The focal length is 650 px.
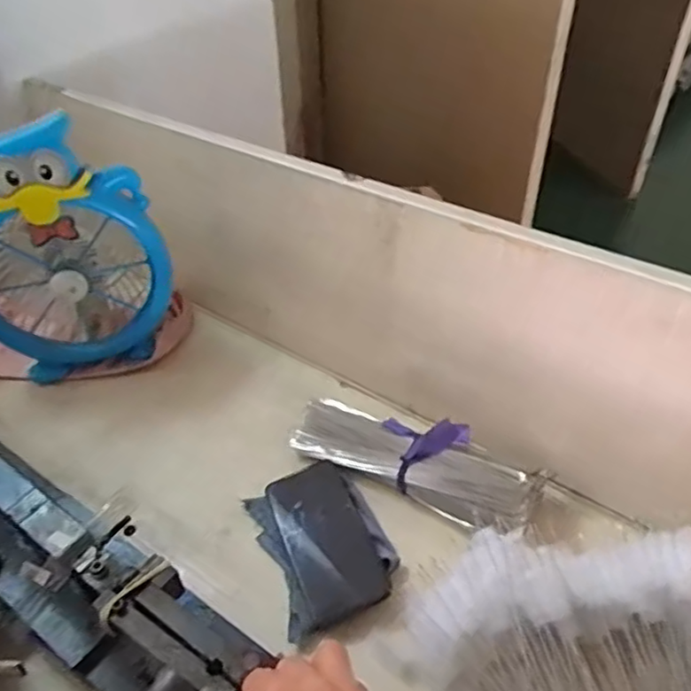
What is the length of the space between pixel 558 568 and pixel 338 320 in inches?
14.19

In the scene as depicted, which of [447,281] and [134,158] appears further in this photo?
[134,158]

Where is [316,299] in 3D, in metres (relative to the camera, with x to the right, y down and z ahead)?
(-0.035, -0.055, 0.785)

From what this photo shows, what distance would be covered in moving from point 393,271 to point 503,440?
20.8 cm

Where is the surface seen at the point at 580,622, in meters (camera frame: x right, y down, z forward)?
(0.191, 0.225, 0.529)

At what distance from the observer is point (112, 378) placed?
2.712 ft

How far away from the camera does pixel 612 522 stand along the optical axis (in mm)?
627

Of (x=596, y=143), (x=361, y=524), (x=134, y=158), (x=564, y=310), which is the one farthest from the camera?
(x=596, y=143)

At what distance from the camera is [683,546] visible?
531 millimetres

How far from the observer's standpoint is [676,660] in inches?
20.25

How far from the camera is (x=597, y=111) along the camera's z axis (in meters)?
2.01

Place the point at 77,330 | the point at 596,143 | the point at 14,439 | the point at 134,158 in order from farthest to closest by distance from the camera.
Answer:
the point at 596,143
the point at 77,330
the point at 14,439
the point at 134,158

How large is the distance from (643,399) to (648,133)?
2119 millimetres

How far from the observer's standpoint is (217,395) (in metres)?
0.82

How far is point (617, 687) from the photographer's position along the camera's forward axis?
512mm

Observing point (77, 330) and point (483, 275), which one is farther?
point (77, 330)

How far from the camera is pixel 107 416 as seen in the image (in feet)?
2.56

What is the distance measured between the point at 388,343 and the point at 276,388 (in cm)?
16.5

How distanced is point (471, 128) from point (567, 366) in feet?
4.57

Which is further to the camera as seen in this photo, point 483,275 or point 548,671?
point 483,275

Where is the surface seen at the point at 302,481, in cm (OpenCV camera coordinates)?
(-4.5, 14.3, 68.4)

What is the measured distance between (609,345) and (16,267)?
729 millimetres

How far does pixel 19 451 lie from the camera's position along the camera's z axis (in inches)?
30.30
